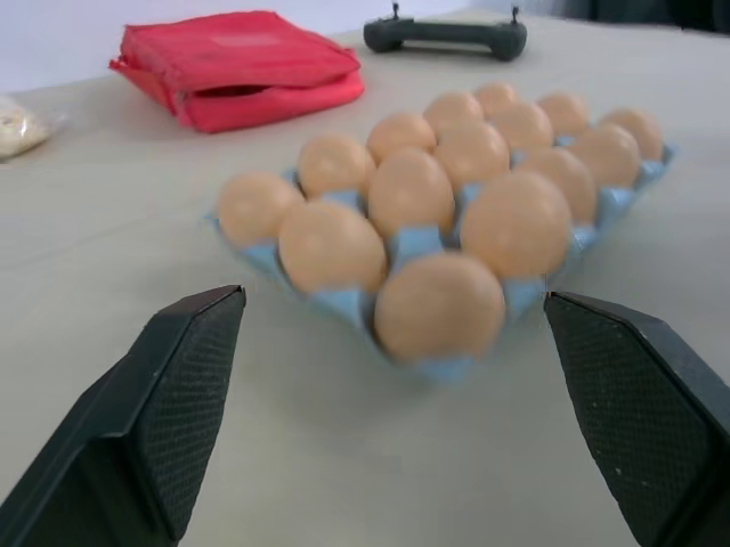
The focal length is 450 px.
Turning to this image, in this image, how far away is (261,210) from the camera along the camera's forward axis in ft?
0.631

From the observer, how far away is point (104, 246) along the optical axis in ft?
0.796

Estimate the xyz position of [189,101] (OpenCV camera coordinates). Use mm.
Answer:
(-143, -142, 366)

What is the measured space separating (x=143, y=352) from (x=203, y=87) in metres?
0.349

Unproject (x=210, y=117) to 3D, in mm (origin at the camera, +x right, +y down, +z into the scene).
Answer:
(-128, -131, 372)

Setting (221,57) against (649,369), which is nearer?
(649,369)

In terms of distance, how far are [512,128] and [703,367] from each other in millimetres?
209

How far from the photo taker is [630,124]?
0.257 m

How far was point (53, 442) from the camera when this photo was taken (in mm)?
56

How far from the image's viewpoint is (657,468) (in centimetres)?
6.5

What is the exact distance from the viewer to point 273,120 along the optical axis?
39.9cm

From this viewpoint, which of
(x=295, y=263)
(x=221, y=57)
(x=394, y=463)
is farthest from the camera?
(x=221, y=57)

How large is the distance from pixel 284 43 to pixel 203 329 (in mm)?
428

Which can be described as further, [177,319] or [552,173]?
[552,173]

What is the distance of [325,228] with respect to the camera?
170 millimetres

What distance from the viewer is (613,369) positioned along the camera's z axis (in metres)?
0.077

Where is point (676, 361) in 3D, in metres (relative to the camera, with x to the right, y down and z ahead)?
(0.046, 0.013, 0.066)

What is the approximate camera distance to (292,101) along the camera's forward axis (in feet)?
1.307

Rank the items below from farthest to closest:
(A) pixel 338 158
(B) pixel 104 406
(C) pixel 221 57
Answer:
(C) pixel 221 57, (A) pixel 338 158, (B) pixel 104 406

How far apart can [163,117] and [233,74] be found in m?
0.099

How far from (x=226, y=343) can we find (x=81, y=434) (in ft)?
0.117

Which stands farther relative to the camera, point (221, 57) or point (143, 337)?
point (221, 57)

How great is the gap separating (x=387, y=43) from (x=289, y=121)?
26.3 cm
